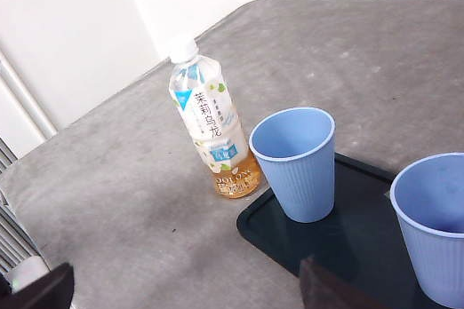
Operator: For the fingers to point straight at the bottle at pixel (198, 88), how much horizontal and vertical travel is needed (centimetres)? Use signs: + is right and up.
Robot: (1.2, 1.1)
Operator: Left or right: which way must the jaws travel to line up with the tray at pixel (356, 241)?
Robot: right
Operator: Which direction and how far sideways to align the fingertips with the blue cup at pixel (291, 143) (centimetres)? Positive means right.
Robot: 11.4
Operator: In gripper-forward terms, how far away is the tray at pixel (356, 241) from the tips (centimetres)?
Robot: 24.6
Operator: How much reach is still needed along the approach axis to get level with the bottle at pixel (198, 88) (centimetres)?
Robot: 30.3
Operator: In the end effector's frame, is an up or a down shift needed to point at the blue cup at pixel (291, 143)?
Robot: down
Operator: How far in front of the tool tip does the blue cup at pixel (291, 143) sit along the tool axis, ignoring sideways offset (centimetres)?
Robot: 31.8
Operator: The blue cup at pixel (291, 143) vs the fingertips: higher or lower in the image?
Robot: higher
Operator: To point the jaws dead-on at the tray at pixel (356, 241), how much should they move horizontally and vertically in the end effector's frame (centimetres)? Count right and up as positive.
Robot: (16.8, -13.2)
